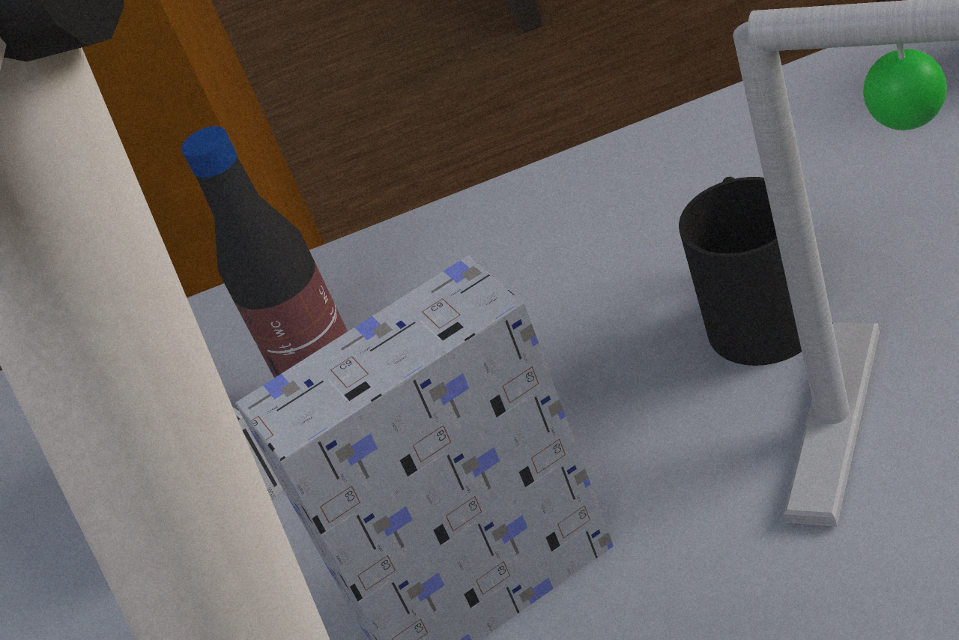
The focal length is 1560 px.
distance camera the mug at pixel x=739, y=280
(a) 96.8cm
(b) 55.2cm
(a)
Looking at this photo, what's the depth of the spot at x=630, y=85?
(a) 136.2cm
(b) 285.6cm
(b)
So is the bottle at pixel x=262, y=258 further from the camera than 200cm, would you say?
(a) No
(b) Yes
(a)
